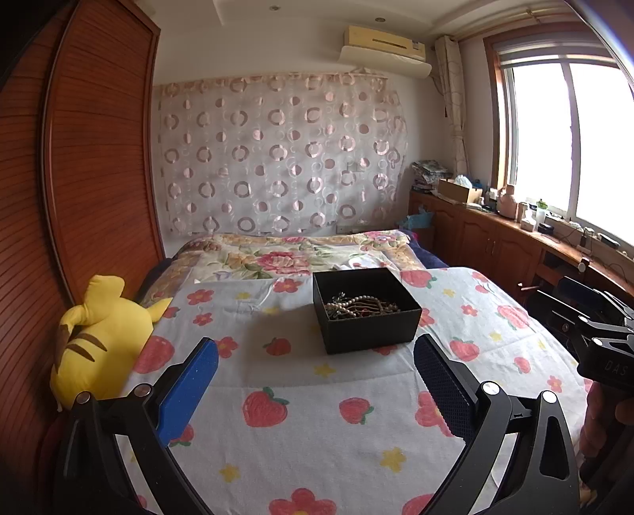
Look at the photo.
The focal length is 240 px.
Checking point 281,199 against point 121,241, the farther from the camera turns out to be point 281,199.
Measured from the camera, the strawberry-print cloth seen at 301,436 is 197 mm away.
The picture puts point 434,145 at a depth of 2049 mm.
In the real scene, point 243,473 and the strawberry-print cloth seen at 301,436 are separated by 69 mm, point to point.
